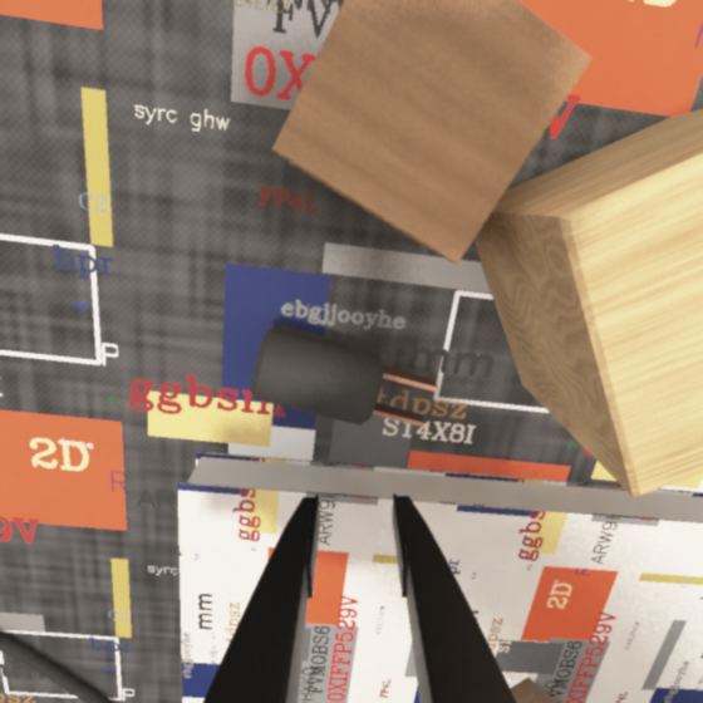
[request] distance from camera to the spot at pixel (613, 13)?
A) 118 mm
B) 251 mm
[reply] A
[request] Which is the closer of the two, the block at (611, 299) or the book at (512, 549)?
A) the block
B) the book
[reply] A
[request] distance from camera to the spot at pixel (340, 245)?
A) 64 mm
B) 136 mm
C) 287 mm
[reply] B
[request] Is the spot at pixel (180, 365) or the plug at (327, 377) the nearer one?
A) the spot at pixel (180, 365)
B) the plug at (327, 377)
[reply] B
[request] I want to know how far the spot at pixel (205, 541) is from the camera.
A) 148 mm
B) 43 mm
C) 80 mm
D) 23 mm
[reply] A
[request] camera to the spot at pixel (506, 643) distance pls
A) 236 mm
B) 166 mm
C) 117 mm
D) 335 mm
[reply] B
